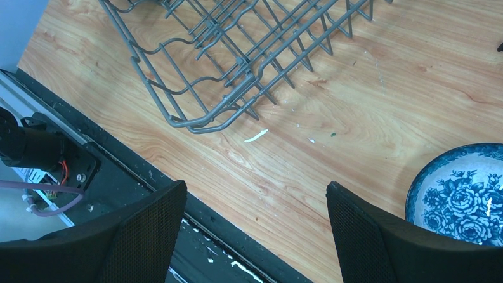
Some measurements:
the blue-patterned bowl located at (471, 203) depth from viewpoint ... 10 inches
the blue-patterned bowl located at (471, 203) sideways correction ... right: 8 inches
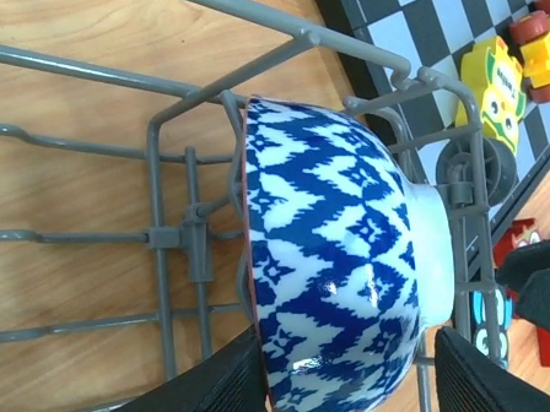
the blue-patterned bowl located at (352, 280) depth from viewpoint ... 5 inches
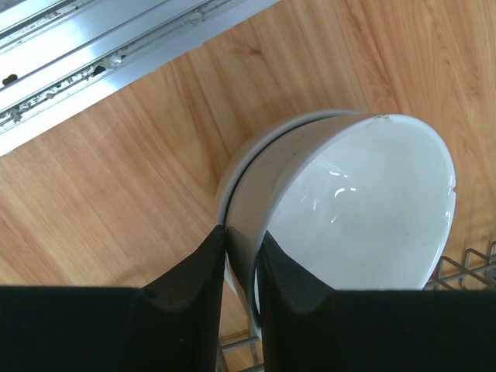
the white bowl located at (343, 185) depth from viewpoint ... 7 inches
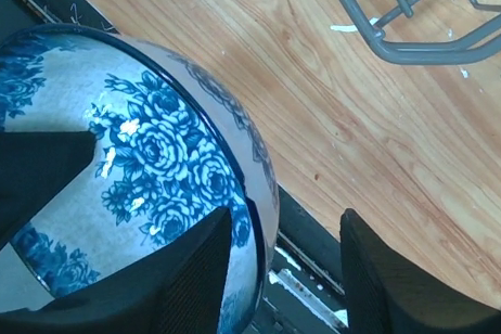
the blue-patterned bowl located at (72, 77) depth from viewpoint ... 6 inches
